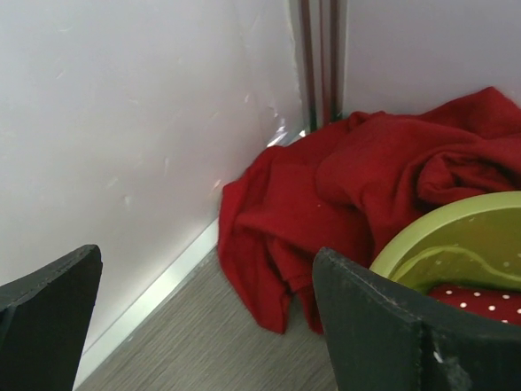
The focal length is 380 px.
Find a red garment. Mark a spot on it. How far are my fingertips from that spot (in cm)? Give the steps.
Where the fingertips would meet: pixel (203, 255), depth ≈ 14.9 cm
Red garment: pixel (332, 191), depth ≈ 29.1 cm
Ahead = object depth - fingertip depth = 29.1 - 14.9 = 14.2 cm
Right of the fingertips ≈ 9.5 cm
Down from the fingertips ≈ -3.1 cm
Distance = √(ahead² + right² + down²) = √(14.2² + 9.5² + (-3.1)²) = 17.4 cm
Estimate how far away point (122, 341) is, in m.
0.380
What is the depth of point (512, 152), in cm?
21.7
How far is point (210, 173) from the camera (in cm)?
35.2
